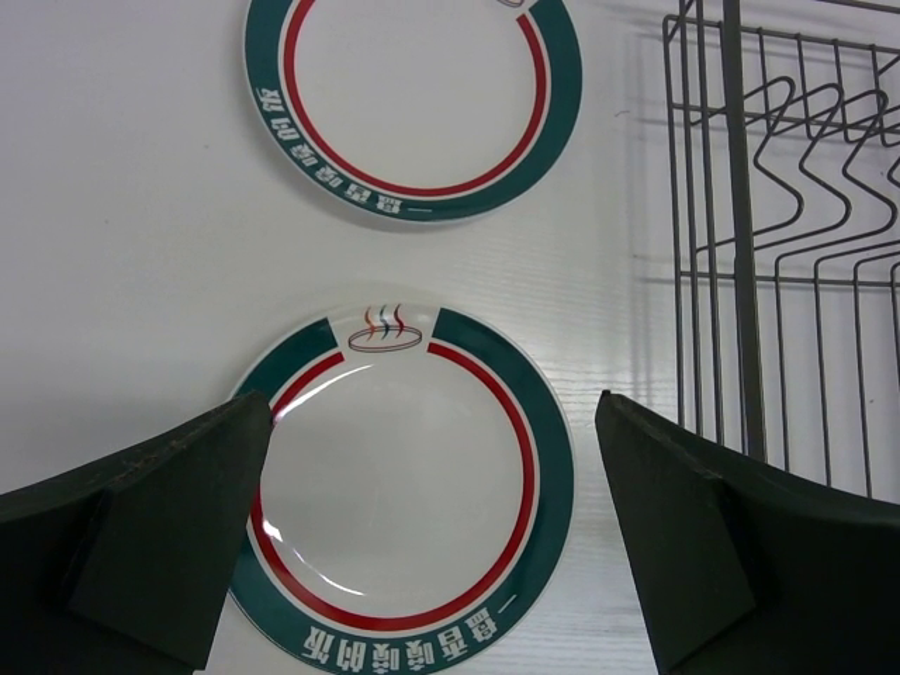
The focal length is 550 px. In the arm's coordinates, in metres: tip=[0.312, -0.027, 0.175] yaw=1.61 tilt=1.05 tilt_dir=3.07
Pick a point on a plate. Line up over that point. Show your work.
Plate: pixel (423, 111)
Where the gripper would land: (386, 419)
Offset right in the picture: about 0.019 m
Offset up in the picture: about 0.183 m
Picture right, in the arm's axes = (cos(yaw), sin(yaw)) = (cos(1.61), sin(1.61)) = (-0.039, 0.999)
Picture up, in the arm's axes = (-sin(yaw), cos(yaw)) = (-0.999, -0.039)
Move = offset right * picture right + offset up * picture up = 0.019 * (-0.039, 0.999) + 0.183 * (-0.999, -0.039) = (-0.184, 0.012) m
New position = tip + move = (0.312, -0.027) + (-0.184, 0.012) = (0.128, -0.015) m
Distance to move = sqrt((-0.184)^2 + 0.012^2) = 0.184 m
Lined up before moving (within 0.02 m)? 0.184 >= 0.02, so no
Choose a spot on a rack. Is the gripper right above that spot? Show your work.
Rack: pixel (798, 92)
Where the gripper would land: (386, 419)
Offset right in the picture: about 0.284 m
Offset up in the picture: about 0.227 m
Picture right, in the arm's axes = (cos(yaw), sin(yaw)) = (cos(1.61), sin(1.61)) = (-0.039, 0.999)
Picture up, in the arm's axes = (-sin(yaw), cos(yaw)) = (-0.999, -0.039)
Move = offset right * picture right + offset up * picture up = 0.284 * (-0.039, 0.999) + 0.227 * (-0.999, -0.039) = (-0.238, 0.275) m
New position = tip + move = (0.312, -0.027) + (-0.238, 0.275) = (0.074, 0.248) m
Distance to move = sqrt((-0.238)^2 + 0.275^2) = 0.364 m
Lined up (within 0.02 m)? 0.364 >= 0.02, so no
